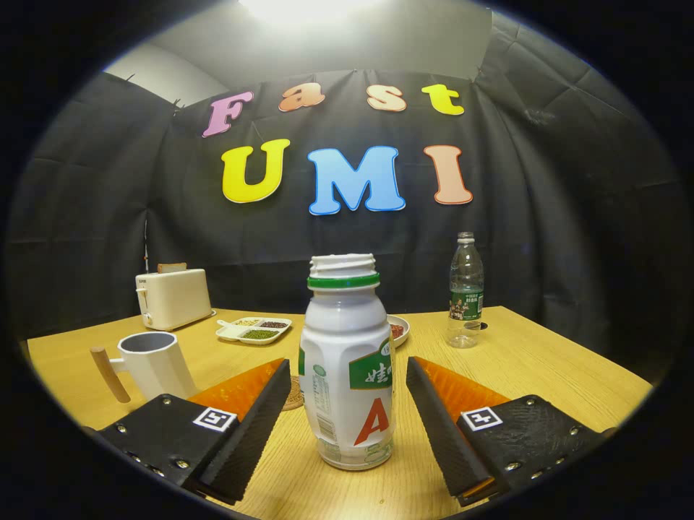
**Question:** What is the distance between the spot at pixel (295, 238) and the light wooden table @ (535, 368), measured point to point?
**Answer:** 0.86 m

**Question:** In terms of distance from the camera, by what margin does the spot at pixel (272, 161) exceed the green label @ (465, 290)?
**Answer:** 0.57 m

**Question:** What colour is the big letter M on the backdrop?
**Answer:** Blue

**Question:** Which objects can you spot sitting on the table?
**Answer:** Toaster, mug, divided dish, white bottle, clear bottle, small plate

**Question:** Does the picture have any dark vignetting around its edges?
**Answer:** Yes, black rounded edges from a fisheye-style view

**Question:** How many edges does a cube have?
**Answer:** A cube has twelve edges.

